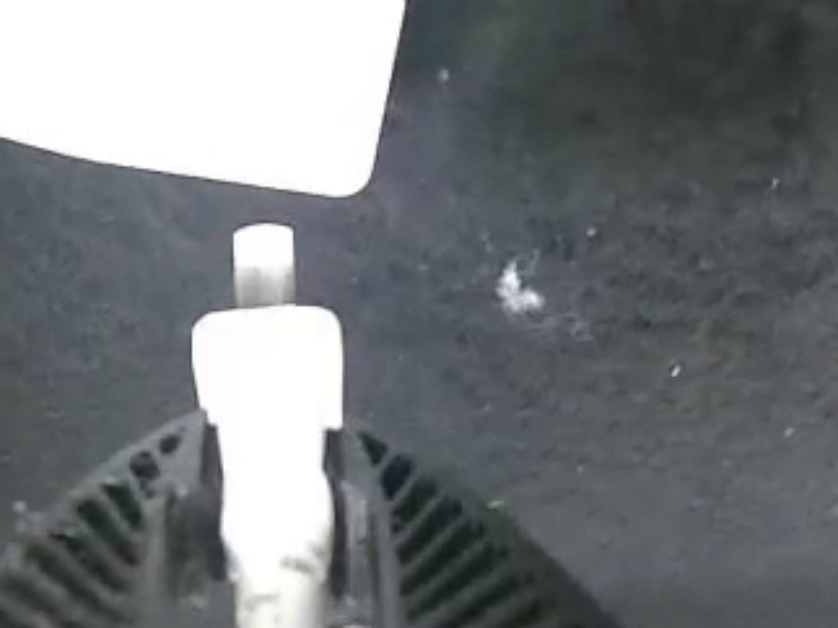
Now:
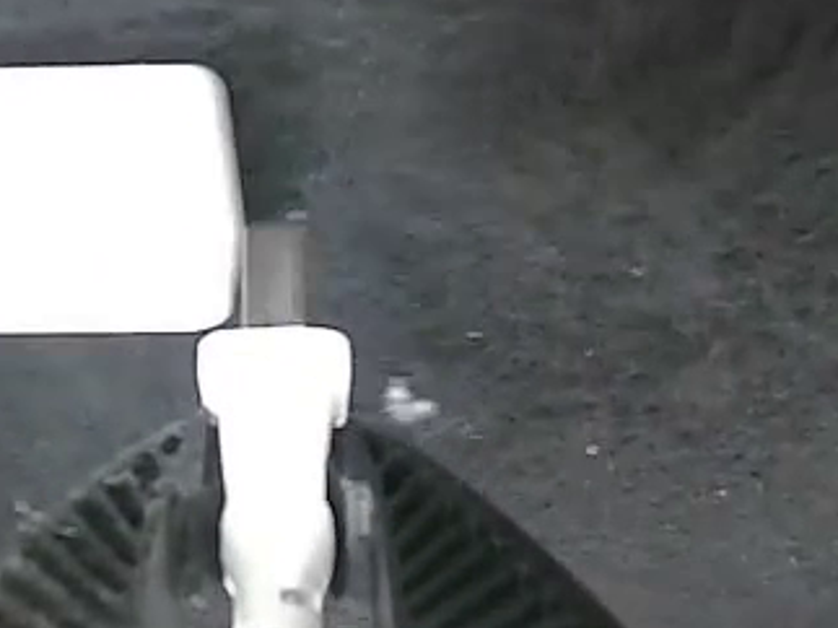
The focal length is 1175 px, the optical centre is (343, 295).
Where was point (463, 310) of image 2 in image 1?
[592, 203]
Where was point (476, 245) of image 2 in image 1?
[627, 131]
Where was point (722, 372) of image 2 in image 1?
[831, 301]
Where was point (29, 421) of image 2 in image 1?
[93, 279]
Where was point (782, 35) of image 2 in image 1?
out of view
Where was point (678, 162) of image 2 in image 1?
out of view
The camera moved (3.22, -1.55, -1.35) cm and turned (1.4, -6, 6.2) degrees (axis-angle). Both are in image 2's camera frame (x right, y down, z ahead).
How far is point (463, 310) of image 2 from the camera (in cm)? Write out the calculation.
Same point in image 1: (592, 203)
Lens distortion: small
Corrected for the turn = (592, 203) rotated by (-1.4, 6, -6.2) degrees = (713, 196)
Shift in x = 713 - 463 = 250 px
Pixels from centre = 713 - 343 = 370 px
Depth = (focal length · move right - pixels from centre · move ahead) / shift = (1175 · 3.22 - 370 · (-1.35)) / 250 = (3783.5 - (-499.5)) / 250 = 4283 / 250 = 17.1 cm
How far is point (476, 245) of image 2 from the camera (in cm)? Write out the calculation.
Same point in image 1: (627, 131)
Lens distortion: small
Corrected for the turn = (627, 131) rotated by (-1.4, 6, -6.2) degrees = (741, 118)
Shift in x = 741 - 476 = 265 px
Pixels from centre = 741 - 343 = 398 px
Depth = (focal length · move right - pixels from centre · move ahead) / shift = (1175 · 3.22 - 398 · (-1.35)) / 265 = (3783.5 - (-537.3)) / 265 = 4320.8 / 265 = 16.3 cm
